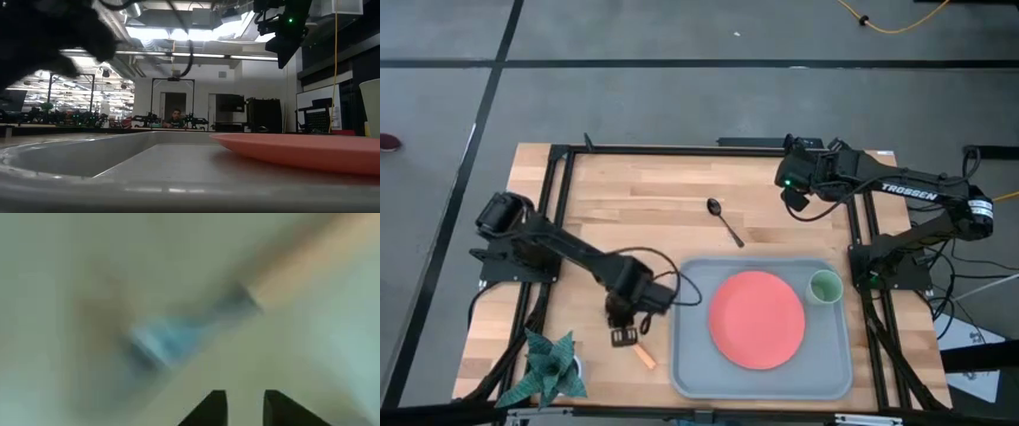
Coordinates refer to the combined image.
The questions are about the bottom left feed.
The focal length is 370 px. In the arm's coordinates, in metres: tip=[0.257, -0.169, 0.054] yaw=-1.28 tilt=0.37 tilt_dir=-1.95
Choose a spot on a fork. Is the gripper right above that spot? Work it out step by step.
Fork: at (316, 259)
Going straight down, the gripper lands at: (185, 308)
Offset right in the image: about 0.061 m
Offset up in the image: about 0.016 m
Image right, in the arm's axes = (cos(yaw), sin(yaw)) = (cos(-1.28), sin(-1.28)) = (0.287, -0.958)
Image up, in the arm's axes = (-sin(yaw), cos(yaw)) = (0.958, 0.287)
Move = offset right * image right + offset up * image up = 0.061 * (0.287, -0.958) + 0.016 * (0.958, 0.287) = (0.033, -0.054) m
Target = tip + move = (0.257, -0.169) + (0.033, -0.054) = (0.290, -0.223) m
Distance to move = sqrt(0.033^2 + (-0.054)^2) = 0.063 m
Lined up (within 0.02 m)? 0.063 >= 0.02, so no
